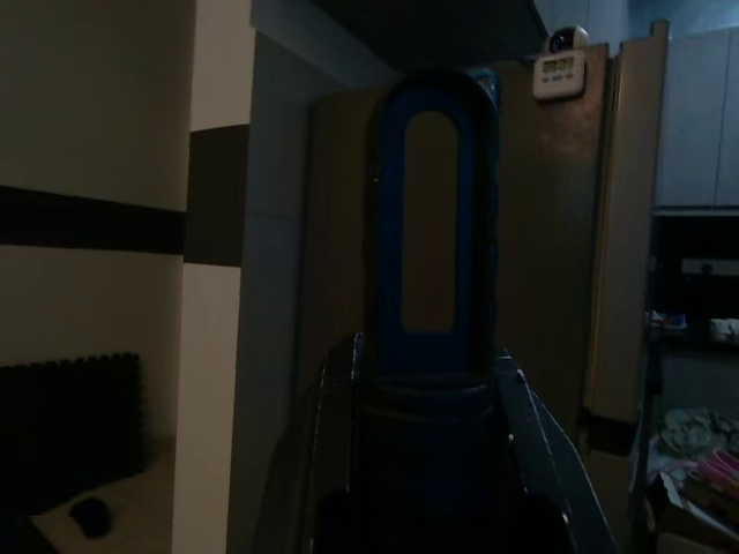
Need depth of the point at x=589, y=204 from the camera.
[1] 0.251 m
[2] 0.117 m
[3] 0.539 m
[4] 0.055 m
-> [3] 0.539 m
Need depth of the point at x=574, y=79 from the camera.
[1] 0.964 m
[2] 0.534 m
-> [2] 0.534 m
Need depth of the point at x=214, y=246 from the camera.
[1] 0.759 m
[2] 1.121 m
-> [1] 0.759 m
